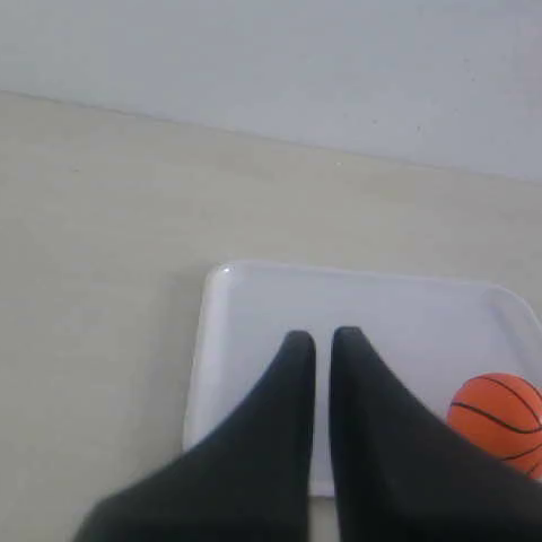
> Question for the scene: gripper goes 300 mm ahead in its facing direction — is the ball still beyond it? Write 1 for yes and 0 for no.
0
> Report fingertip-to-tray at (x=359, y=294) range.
323 mm.
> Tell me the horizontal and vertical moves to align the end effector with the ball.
92 mm right, 115 mm down.
